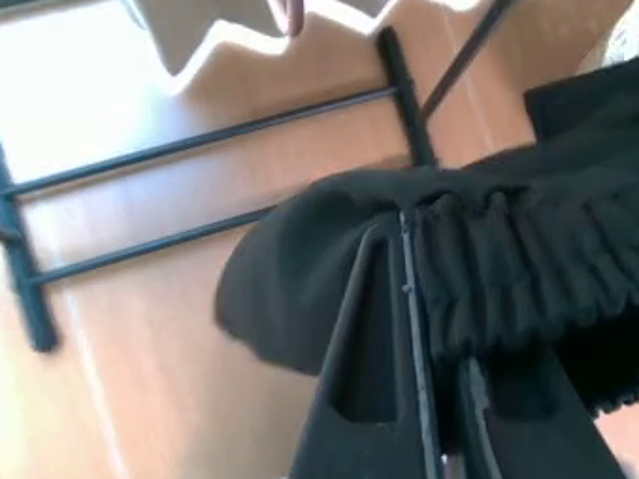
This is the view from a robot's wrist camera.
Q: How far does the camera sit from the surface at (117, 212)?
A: 1.188 m or so.
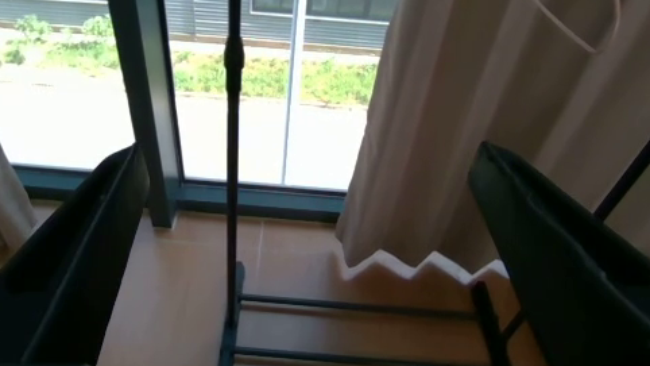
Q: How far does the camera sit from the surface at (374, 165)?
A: 1.164 m or so.
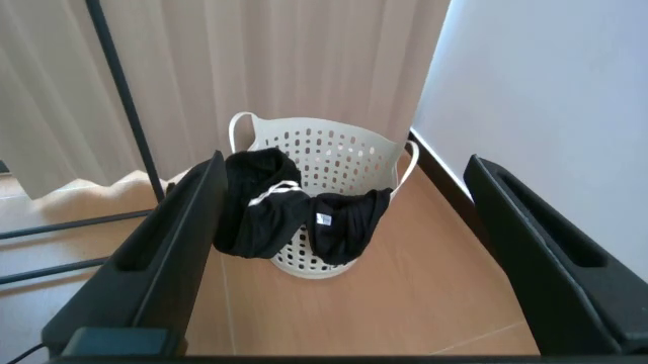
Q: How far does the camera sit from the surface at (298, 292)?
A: 0.932 m or so.
